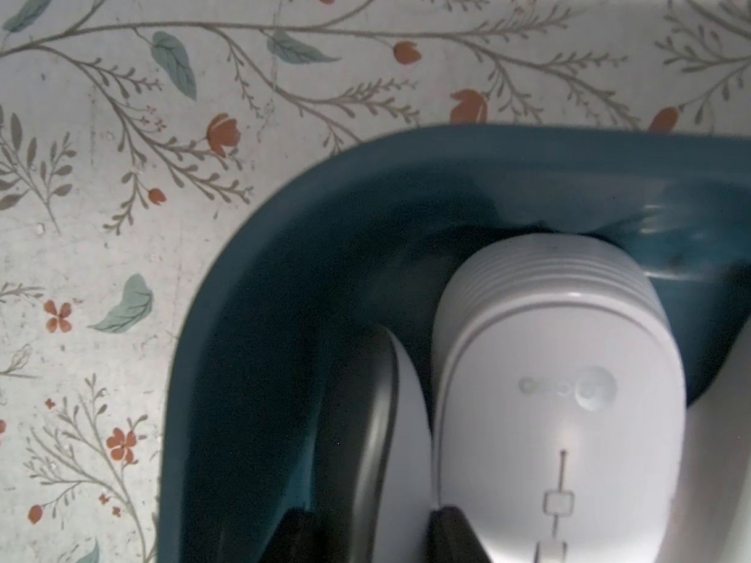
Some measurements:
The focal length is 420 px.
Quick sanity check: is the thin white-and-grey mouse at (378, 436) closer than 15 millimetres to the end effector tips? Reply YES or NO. NO
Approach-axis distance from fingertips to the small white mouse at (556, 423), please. 8 millimetres
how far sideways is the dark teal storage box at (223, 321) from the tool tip Left: 24 millimetres
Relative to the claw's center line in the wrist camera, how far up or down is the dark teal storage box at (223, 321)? Up: 52 millimetres
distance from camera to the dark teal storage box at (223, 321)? 70 millimetres
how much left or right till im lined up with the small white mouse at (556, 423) Right: 42 millimetres
